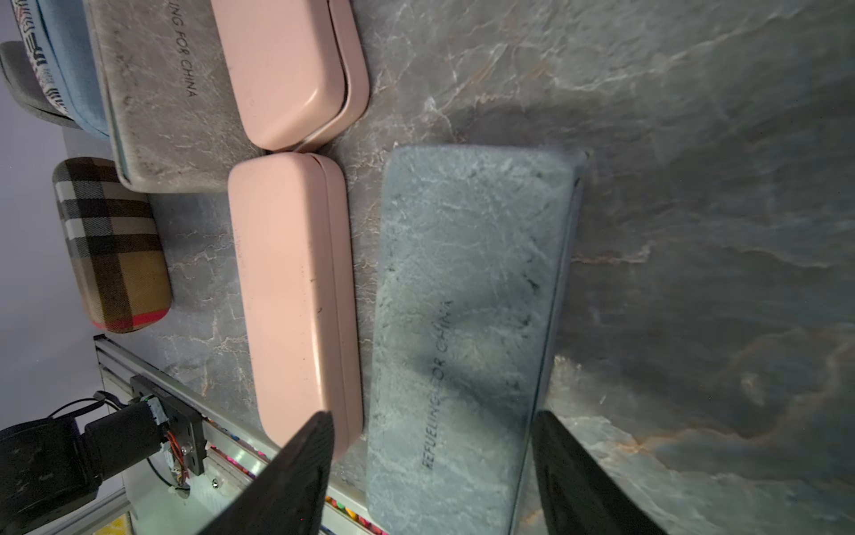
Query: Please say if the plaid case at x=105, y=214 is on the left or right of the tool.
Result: Left
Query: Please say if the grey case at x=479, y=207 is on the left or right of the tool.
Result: Right
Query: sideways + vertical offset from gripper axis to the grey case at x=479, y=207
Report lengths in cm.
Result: Right 1.5 cm; up 6.0 cm
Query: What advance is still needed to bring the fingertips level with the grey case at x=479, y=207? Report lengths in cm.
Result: Approx. 2.8 cm
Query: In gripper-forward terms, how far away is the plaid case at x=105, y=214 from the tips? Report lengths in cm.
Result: Approx. 19.7 cm
